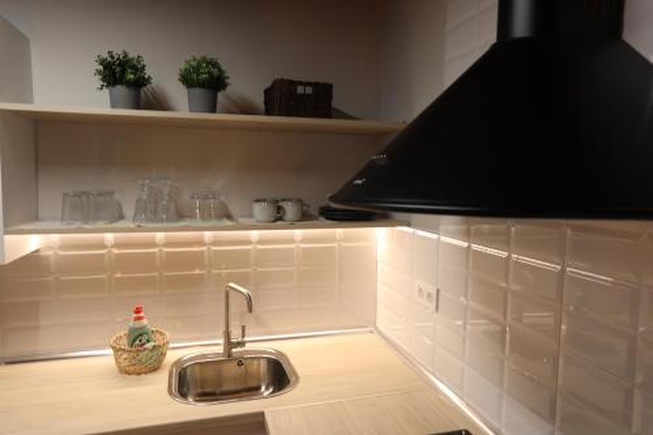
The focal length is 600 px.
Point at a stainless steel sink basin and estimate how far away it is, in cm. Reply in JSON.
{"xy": [230, 376], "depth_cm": 229.5}
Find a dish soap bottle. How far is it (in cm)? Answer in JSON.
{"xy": [139, 331], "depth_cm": 212.4}
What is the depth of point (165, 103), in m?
2.327
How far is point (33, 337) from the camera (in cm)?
224.2
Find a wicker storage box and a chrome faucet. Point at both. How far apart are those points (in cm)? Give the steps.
Wicker storage box: pixel (298, 98), depth ≈ 219.9 cm
Chrome faucet: pixel (227, 331), depth ≈ 225.2 cm
Offset across the image ≈ 90.9 cm
Depth offset = 225.2 - 219.9 = 5.3 cm
Distance = √(offset across the image² + depth offset²) = √(90.9² + 5.3²) = 91.1 cm
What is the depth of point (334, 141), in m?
2.506
